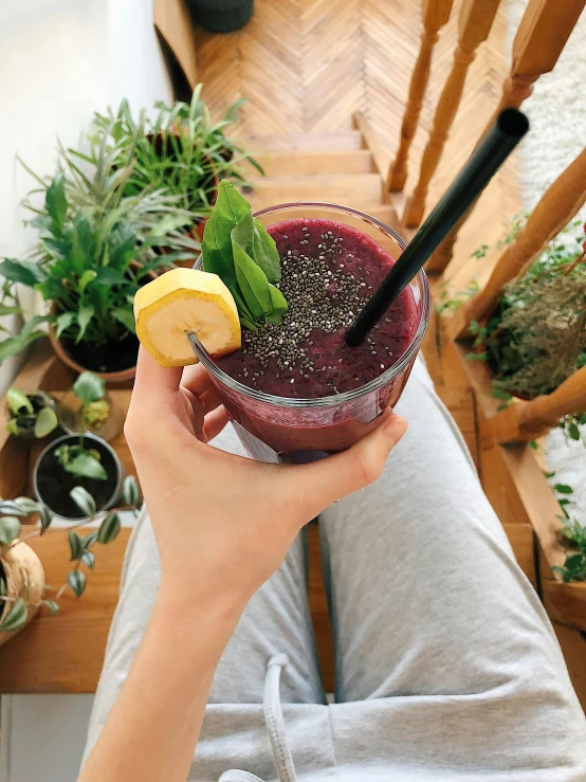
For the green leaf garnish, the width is 26mm.
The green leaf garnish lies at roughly 282mm from the camera.
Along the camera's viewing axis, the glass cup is 305mm out.
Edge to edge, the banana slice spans 35mm.
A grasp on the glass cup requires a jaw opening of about 83mm.
